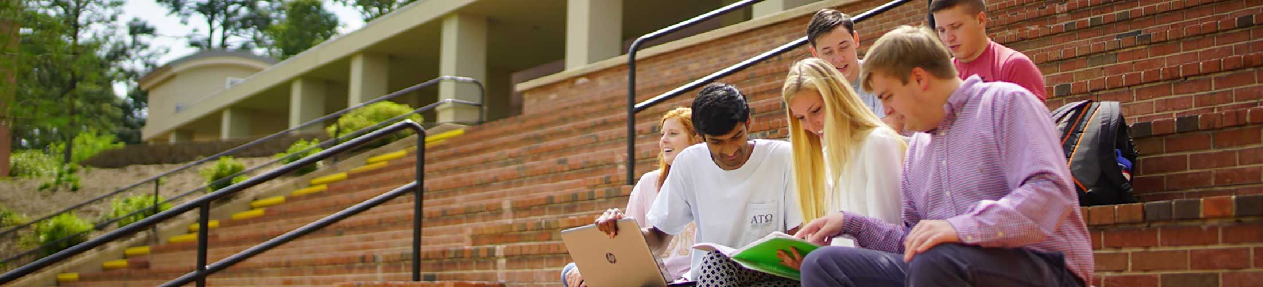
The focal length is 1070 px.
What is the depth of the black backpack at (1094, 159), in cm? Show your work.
Edge pixels: (1084, 100), (1117, 204)
Actual span ≈ 33.9 cm
Span in pixels = √((1117 - 1084)² + (204 - 100)²) = 109 px
Depth = focal length · actual span / span in pixels = 1070 · 33.9 / 109 = 332.8 cm
